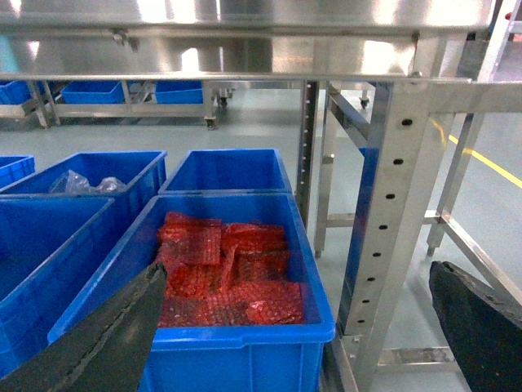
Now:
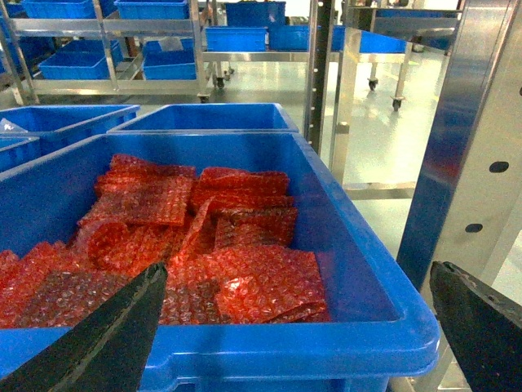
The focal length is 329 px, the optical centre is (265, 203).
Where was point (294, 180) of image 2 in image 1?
[287, 229]
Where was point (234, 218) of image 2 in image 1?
[249, 257]
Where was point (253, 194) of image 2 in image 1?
[261, 240]
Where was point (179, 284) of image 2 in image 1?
[226, 304]
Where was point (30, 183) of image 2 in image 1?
[132, 243]
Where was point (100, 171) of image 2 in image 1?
[159, 223]
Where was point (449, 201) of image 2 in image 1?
[358, 267]
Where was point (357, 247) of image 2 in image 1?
[313, 291]
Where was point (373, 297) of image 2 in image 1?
[317, 314]
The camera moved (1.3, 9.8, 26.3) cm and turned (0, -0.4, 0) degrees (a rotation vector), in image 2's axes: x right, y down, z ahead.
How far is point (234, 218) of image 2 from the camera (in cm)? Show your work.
Same point in image 1: (249, 257)
Lens distortion: small
Corrected for the turn = (249, 257) rotated by (0, 0.4, 0) degrees = (251, 257)
Parallax in y = 257 - 218 = 39 px
Pixels from centre = 257 - 203 = 54 px
Depth = (focal length * move down - pixels from centre * move ahead) / parallax = (329 * 9.8 - 54 * 26.3) / 39 = (3224.2 - 1420.2) / 39 = 1804 / 39 = 46.3 cm
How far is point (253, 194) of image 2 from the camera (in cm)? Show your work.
Same point in image 1: (261, 240)
Lens distortion: small
Corrected for the turn = (261, 240) rotated by (0, 0.4, 0) degrees = (263, 240)
Parallax in y = 240 - 194 = 46 px
Pixels from centre = 240 - 203 = 37 px
Depth = (focal length * move down - pixels from centre * move ahead) / parallax = (329 * 9.8 - 37 * 26.3) / 46 = (3224.2 - 973.1) / 46 = 2251.1 / 46 = 48.9 cm
